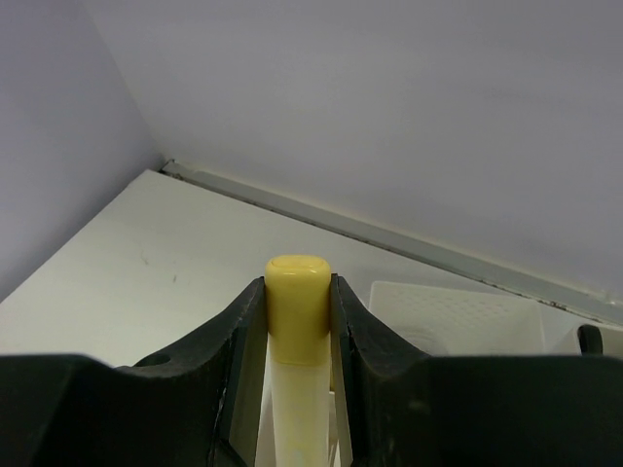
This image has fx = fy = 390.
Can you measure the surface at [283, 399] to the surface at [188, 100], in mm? 448 millimeters
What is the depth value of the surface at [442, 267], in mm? 433 millimeters
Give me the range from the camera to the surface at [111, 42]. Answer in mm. 484 millimeters
